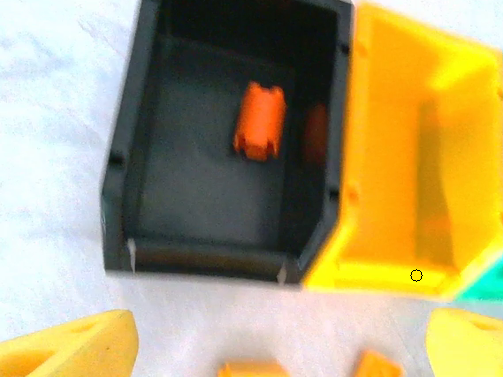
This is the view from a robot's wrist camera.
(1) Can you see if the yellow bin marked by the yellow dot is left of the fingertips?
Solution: nope
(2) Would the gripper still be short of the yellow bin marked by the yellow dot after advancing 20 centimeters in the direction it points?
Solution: nope
